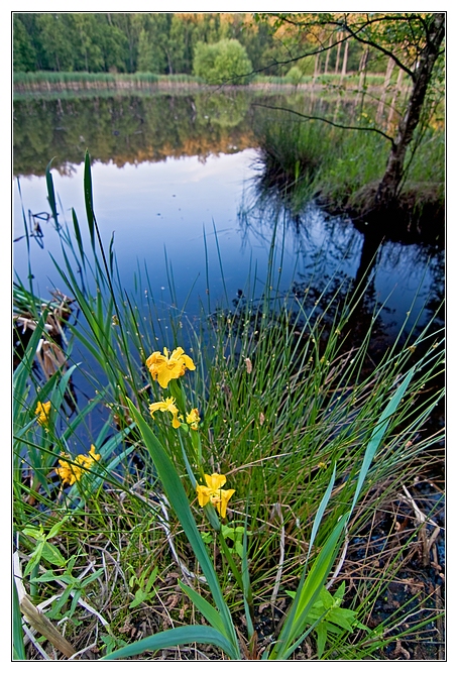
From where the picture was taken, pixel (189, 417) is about 102 centimetres away.
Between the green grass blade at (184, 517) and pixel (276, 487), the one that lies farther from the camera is pixel (276, 487).
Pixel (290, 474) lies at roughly 122 centimetres from the camera.
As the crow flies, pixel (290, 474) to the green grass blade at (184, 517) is 43 centimetres.
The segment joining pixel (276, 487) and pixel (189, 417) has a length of 40 centimetres.
